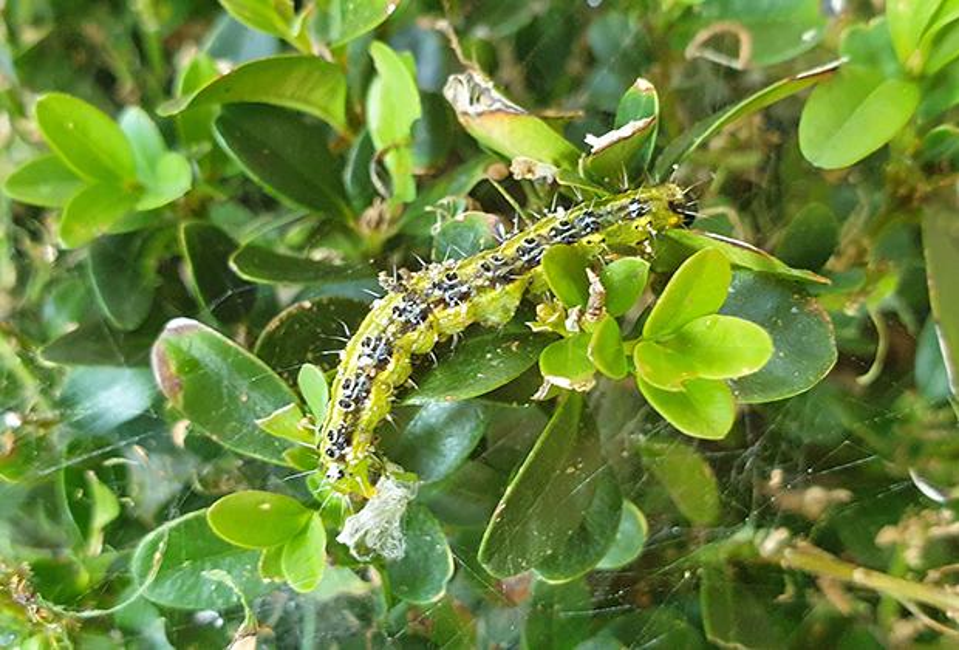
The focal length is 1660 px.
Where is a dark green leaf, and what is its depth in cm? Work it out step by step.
Position in the image: (285, 155)
Edge pixels: (223, 109), (350, 209)
Span in the image = sqrt((350 - 223)^2 + (209 - 109)^2) = 162 px
Physical span: about 1.3 cm
Distance = focal length * physical span / span in the image = 1660 * 1.3 / 162 = 13.3 cm
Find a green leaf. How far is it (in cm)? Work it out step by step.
Position in the image: (276, 88)
Edge pixels: (160, 107), (345, 87)
Span in the image = sqrt((345 - 160)^2 + (107 - 87)^2) = 186 px
Physical span: about 1.5 cm
Distance = focal length * physical span / span in the image = 1660 * 1.5 / 186 = 13.4 cm
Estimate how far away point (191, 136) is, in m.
0.142
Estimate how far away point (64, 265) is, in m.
0.147
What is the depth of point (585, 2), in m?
0.147
